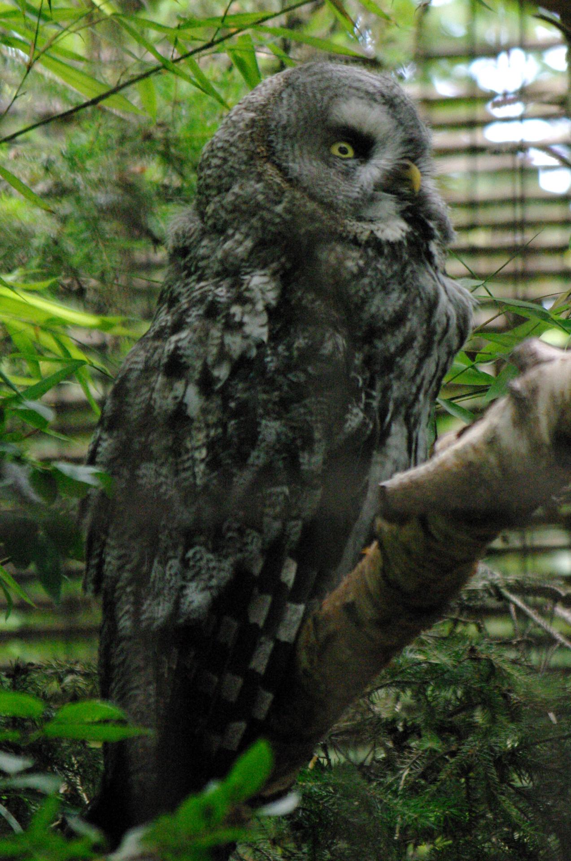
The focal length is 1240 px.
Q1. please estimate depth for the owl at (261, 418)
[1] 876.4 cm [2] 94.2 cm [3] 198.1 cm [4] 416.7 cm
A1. [2]

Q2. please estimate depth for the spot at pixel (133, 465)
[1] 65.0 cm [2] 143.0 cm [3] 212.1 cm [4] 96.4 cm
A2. [4]

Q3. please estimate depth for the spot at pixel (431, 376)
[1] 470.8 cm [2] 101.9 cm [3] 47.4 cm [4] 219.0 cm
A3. [2]

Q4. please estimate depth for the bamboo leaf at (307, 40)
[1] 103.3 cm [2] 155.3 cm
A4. [1]

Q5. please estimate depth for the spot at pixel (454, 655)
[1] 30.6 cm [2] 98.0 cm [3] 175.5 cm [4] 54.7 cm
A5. [2]

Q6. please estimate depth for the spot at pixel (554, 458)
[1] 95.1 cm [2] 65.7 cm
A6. [2]

